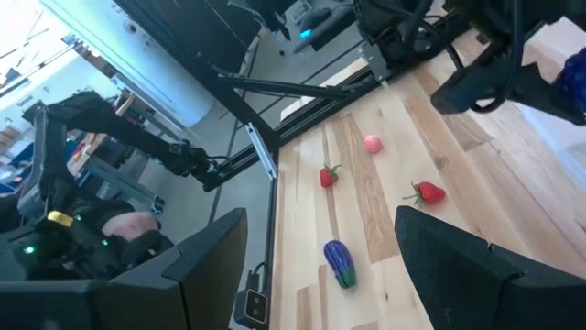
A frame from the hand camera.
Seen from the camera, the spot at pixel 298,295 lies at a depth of 46.2 cm.
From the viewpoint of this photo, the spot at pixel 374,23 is 58.2 cm away.
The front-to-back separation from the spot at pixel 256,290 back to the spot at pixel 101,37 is 302.5 cm.
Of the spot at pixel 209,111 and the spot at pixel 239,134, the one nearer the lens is the spot at pixel 239,134.
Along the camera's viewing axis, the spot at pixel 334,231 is 49.5 cm out.
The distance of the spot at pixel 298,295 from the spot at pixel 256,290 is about 7.8 cm.
